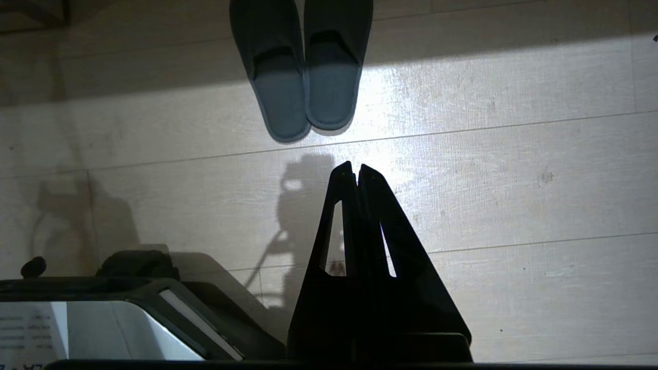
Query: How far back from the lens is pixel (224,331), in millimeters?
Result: Depth: 386 mm.
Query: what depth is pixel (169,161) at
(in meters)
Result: It's 0.568 m away.
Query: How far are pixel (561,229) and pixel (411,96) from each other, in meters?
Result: About 0.331 m, straight-line.
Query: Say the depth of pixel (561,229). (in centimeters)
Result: That's 54.3 cm.
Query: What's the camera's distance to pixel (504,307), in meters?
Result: I'd estimate 0.551 m.
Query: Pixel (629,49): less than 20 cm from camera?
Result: no
